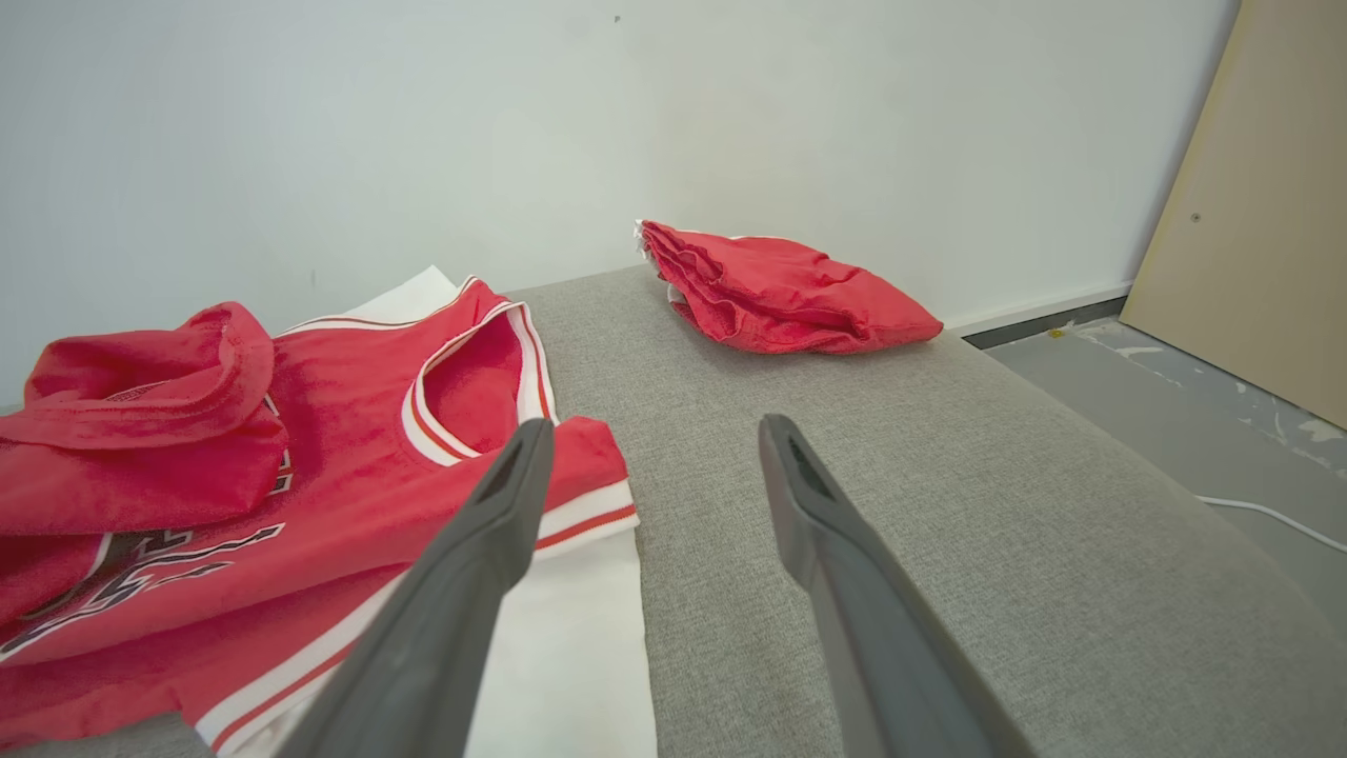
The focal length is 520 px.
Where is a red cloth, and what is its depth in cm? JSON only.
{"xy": [779, 301], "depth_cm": 29.4}
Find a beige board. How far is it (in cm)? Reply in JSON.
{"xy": [1242, 280], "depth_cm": 77.0}
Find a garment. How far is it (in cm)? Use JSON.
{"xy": [213, 635], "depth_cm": 17.3}
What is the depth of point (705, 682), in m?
0.168
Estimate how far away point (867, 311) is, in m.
0.306
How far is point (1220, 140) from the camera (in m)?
0.742
